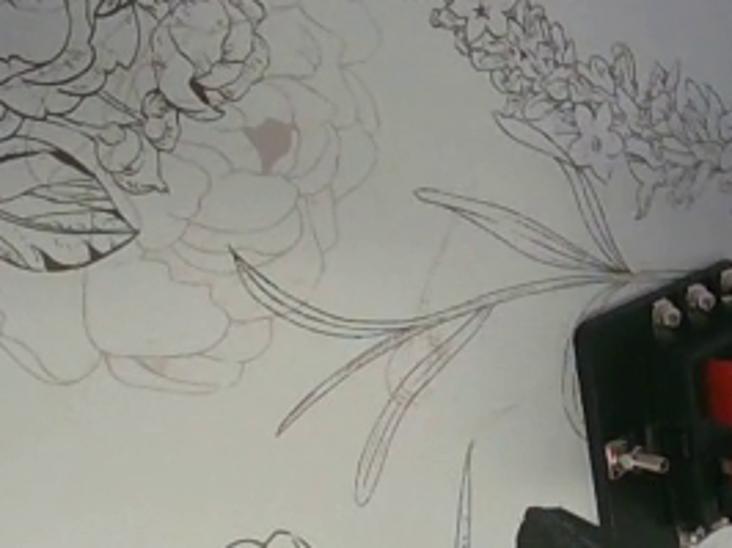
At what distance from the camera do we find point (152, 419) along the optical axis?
0.25 meters

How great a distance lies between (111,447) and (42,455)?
0.66 inches

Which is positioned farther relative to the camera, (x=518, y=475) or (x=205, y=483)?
(x=518, y=475)

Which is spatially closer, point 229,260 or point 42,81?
point 42,81

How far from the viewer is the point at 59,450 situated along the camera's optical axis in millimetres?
236

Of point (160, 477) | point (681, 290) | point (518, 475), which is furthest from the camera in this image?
point (681, 290)

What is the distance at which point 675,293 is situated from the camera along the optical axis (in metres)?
0.34

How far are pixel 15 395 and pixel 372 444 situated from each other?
0.327 ft

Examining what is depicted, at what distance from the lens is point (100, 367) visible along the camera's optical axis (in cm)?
24.1

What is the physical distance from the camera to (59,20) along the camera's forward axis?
0.23m

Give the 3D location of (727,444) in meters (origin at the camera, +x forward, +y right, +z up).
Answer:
(0.333, 0.106, -0.052)

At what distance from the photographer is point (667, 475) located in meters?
0.34

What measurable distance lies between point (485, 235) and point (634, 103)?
0.214 ft

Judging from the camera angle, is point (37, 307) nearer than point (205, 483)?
Yes

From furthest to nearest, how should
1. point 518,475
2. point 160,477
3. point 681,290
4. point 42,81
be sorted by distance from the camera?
point 681,290 → point 518,475 → point 160,477 → point 42,81

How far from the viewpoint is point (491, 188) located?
11.94 inches

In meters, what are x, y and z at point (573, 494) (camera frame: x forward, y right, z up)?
(0.332, 0.062, -0.067)

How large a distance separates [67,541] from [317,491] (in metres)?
0.07

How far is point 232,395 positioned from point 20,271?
0.06 meters

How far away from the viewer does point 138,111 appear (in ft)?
0.80

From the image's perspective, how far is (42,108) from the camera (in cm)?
23.0

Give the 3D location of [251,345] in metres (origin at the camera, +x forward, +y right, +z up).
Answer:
(0.264, -0.028, -0.018)

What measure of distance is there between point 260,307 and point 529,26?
0.358 feet
